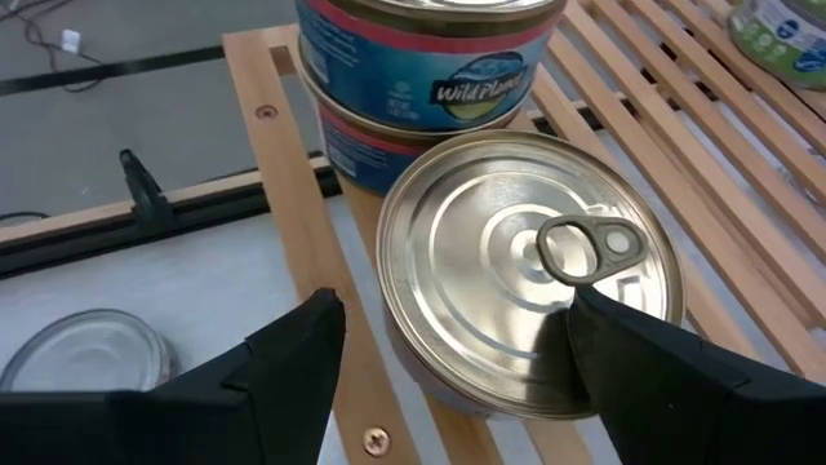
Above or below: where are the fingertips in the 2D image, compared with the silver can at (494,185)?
below
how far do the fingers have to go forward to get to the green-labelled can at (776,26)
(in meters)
0.152
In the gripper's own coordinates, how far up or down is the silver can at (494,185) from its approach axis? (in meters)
0.029 up
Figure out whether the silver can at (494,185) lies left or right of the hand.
right
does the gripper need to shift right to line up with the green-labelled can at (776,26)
yes
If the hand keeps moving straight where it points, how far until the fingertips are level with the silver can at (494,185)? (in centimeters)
1.9
